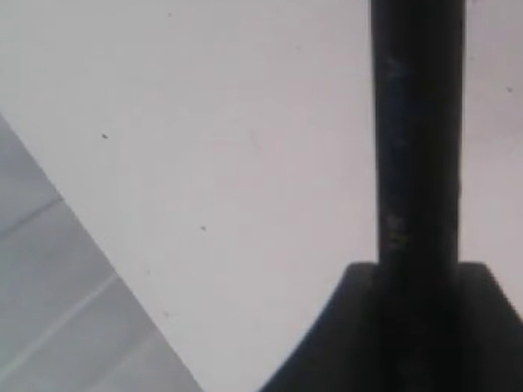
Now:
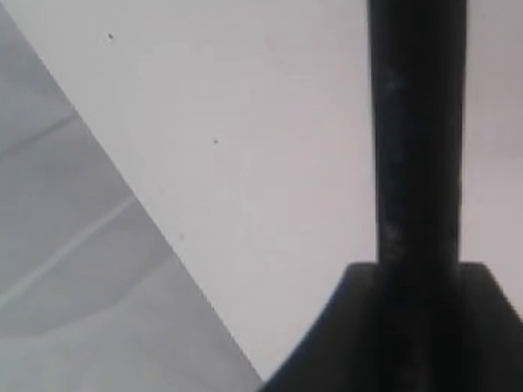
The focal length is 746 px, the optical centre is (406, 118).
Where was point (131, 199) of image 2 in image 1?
[113, 278]
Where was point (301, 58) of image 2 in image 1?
[290, 156]
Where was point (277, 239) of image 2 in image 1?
[264, 315]
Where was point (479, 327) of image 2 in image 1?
on the gripper
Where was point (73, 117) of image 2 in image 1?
[56, 202]
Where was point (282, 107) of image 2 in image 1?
[271, 197]
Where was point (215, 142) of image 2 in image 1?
[205, 227]
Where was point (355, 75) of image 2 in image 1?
[339, 171]
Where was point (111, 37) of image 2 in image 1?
[105, 133]
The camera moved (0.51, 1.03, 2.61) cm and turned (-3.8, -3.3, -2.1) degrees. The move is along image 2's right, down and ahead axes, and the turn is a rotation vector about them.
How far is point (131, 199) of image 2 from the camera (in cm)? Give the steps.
Match in image 1: (113, 278)
Lens distortion: small
Without the rotation = (113, 278) rotated by (3.8, 3.3, 2.1) degrees = (160, 214)
Shift in x = 160 - 131 = 29 px
Pixels from centre = 160 - 406 = -246 px
Depth = (focal length * move right - pixels from centre * move ahead) / shift = (746 * 0.51 - (-246) * 2.61) / 29 = (380.46 - (-642.06)) / 29 = 1022.52 / 29 = 35.3 cm
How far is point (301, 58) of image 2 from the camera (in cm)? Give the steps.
Match in image 1: (290, 156)
Lens distortion: small
Without the rotation = (290, 156) rotated by (3.8, 3.3, 2.1) degrees = (333, 103)
Shift in y = 103 - 58 = 45 px
Pixels from centre = 103 - 118 = -15 px
Depth = (focal length * move down - pixels from centre * move ahead) / shift = (746 * 1.03 - (-15) * 2.61) / 45 = (768.38 - (-39.15)) / 45 = 807.53 / 45 = 17.9 cm
